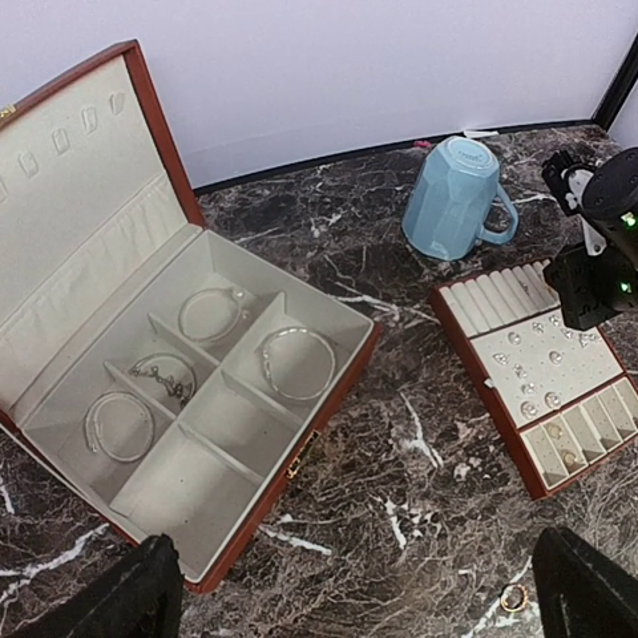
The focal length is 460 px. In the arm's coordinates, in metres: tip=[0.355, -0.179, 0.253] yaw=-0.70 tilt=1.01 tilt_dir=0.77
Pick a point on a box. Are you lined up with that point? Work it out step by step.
Box: at (164, 368)
Going straight down, the gripper lands at: (307, 581)
Error right in the image ≈ -0.126 m
Error up in the image ≈ 0.161 m
Image right, in the arm's axes = (cos(yaw), sin(yaw)) = (cos(-0.70), sin(-0.70)) = (0.765, -0.644)
Image up, in the arm's axes = (-sin(yaw), cos(yaw)) = (0.644, 0.765)
Move = error right · image right + error up · image up = -0.126 · (0.765, -0.644) + 0.161 · (0.644, 0.765) = (0.007, 0.204) m
Goal = tip + move = (0.355, -0.179) + (0.007, 0.204) = (0.362, 0.025) m
Length of the move = √(0.007² + 0.204²) = 0.204 m
Lined up (within 0.02 m)? 0.204 ≥ 0.02, so no
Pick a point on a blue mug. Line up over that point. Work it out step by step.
Blue mug: at (456, 189)
Going straight down, the gripper lands at: (307, 581)
Error right in the image ≈ 0.118 m
Error up in the image ≈ 0.311 m
Image right, in the arm's axes = (cos(yaw), sin(yaw)) = (cos(-0.70), sin(-0.70)) = (0.765, -0.644)
Image up, in the arm's axes = (-sin(yaw), cos(yaw)) = (0.644, 0.765)
Move = error right · image right + error up · image up = 0.118 · (0.765, -0.644) + 0.311 · (0.644, 0.765) = (0.291, 0.162) m
Goal = tip + move = (0.355, -0.179) + (0.291, 0.162) = (0.646, -0.017) m
Length of the move = √(0.291² + 0.162²) = 0.333 m
Lined up already (within 0.02 m)? 0.333 ≥ 0.02, so no
